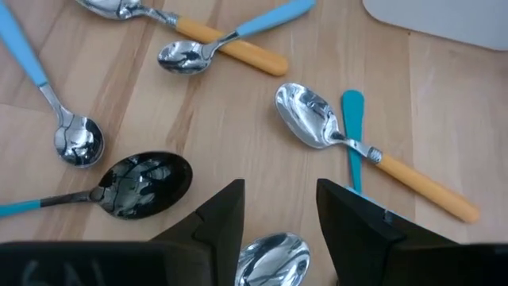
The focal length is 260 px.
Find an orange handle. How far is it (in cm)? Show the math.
Position in the image: (448, 199)
Opposite edges: (381, 160), (479, 217)
Span in pixels = √((479 − 381)² + (217 − 160)²) = 113 px
True span ≈ 9.4 cm
Distance from the camera = focal length × true span ÷ span in pixels = 260 × 9.4 ÷ 113 = 21.6 cm
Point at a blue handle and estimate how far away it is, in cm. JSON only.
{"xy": [21, 48], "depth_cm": 18.0}
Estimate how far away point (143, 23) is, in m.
0.211
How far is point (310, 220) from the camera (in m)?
0.187
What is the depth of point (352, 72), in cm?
23.3
